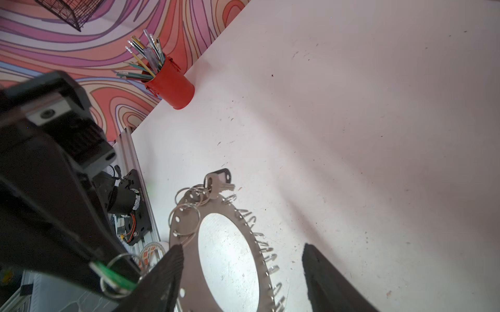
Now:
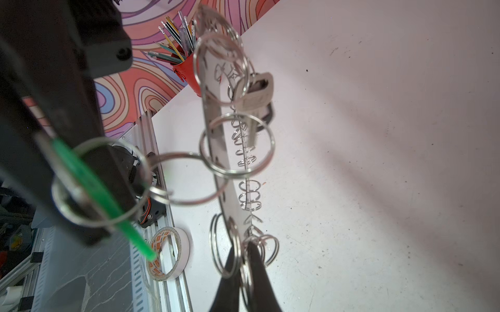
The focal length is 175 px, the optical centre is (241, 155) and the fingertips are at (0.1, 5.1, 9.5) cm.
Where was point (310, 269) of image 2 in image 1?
[285, 264]
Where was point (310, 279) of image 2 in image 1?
[285, 274]
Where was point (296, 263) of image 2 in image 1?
[272, 261]
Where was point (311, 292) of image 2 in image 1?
[287, 286]
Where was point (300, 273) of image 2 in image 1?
[277, 270]
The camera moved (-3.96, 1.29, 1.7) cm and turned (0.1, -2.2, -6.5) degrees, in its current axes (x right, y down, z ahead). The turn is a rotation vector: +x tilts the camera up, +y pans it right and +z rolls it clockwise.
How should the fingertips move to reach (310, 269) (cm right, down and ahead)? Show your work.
Same point in image 1: (285, 264)
Lens distortion: small
Without the rotation = (285, 264) rotated by (-0.1, 2.2, 6.5) degrees = (279, 270)
Disparity in x = 279 - 310 = -31 px
Pixels from centre = 279 - 241 = 38 px
Depth = (focal length * move right - pixels from centre * move ahead) / disparity = (175 * (-3.96) - 38 * 1.7) / (-31) = (-693 - 64.6) / (-31) = -757.6 / (-31) = 24.4 cm
Right of the camera ~ 9.7 cm
Down from the camera ~ 14.8 cm
From the fingertips = (right, down, depth) - fingertips = (9.7, 14.8, 24.4) - (0.1, 5.1, 9.5) = (9.6, 9.7, 14.9) cm
Between the fingers? no
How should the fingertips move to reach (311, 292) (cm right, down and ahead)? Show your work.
Same point in image 1: (287, 286)
Lens distortion: small
Without the rotation = (287, 286) rotated by (-0.1, 2.2, 6.5) degrees = (279, 292)
Disparity in x = 279 - 311 = -32 px
Pixels from centre = 279 - 241 = 38 px
Depth = (focal length * move right - pixels from centre * move ahead) / disparity = (175 * (-3.96) - 38 * 1.7) / (-32) = (-693 - 64.6) / (-32) = -757.6 / (-32) = 23.7 cm
Right of the camera ~ 9.5 cm
Down from the camera ~ 17.4 cm
From the fingertips = (right, down, depth) - fingertips = (9.5, 17.4, 23.7) - (0.1, 5.1, 9.5) = (9.4, 12.3, 14.2) cm
Between the fingers? no
